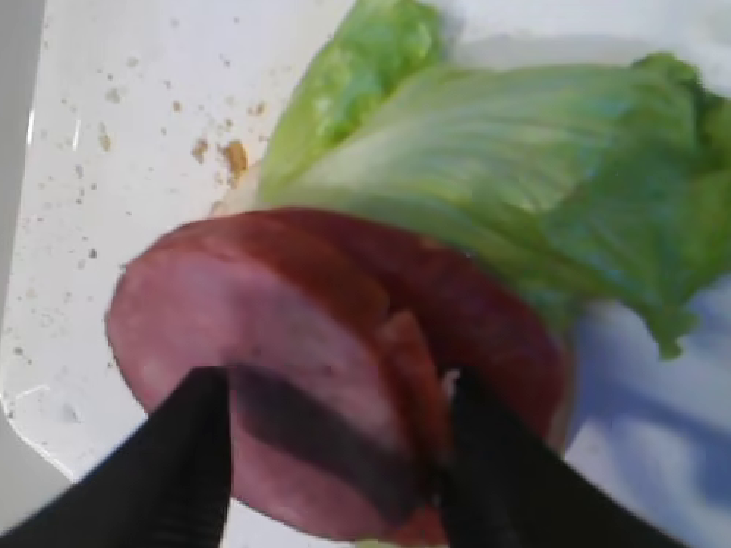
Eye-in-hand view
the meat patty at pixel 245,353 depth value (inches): 4
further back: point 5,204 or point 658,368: point 5,204
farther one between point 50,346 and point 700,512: point 50,346
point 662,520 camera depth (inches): 6
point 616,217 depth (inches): 5
